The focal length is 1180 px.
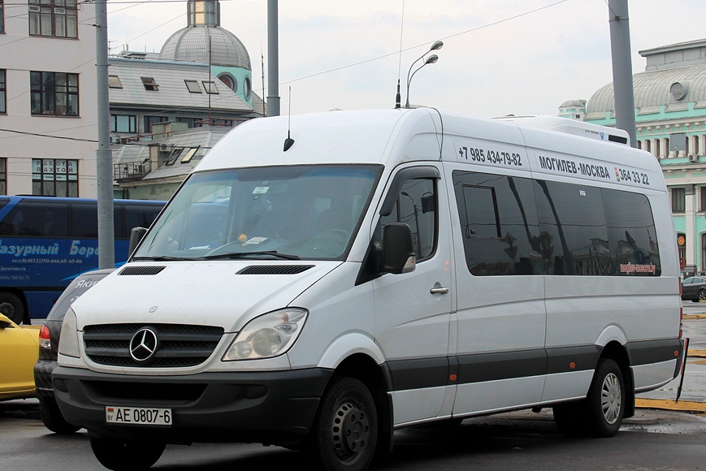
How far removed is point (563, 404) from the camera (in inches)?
402

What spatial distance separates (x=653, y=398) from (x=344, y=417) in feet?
24.2

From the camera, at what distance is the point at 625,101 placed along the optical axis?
17.2 metres

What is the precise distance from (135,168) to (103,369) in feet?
242

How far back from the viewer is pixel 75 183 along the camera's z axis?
51703 mm

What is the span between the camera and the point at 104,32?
2008 centimetres

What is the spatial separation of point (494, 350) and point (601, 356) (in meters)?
2.12

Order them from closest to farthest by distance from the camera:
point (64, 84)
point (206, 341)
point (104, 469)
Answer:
point (206, 341) < point (104, 469) < point (64, 84)

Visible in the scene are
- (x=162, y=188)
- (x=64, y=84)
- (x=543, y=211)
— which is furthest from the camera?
(x=162, y=188)

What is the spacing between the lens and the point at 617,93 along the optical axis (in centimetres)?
1736

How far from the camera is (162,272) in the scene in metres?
7.79

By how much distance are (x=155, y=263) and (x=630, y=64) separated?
35.3ft

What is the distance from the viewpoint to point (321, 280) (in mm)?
7395

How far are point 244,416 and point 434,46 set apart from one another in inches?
419

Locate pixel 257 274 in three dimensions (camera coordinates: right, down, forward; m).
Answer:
(-0.60, 0.24, 7.47)

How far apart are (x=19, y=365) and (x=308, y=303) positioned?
21.5 feet

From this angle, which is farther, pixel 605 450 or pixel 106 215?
pixel 106 215

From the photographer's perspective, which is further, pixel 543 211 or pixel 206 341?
pixel 543 211

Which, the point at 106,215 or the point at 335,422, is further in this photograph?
the point at 106,215

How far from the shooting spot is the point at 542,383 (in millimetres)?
9695

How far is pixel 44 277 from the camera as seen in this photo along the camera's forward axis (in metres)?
29.5

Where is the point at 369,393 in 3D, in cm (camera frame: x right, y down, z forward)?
(11, 104, 778)

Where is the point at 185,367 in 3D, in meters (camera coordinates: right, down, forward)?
(-1.01, 0.80, 7.17)
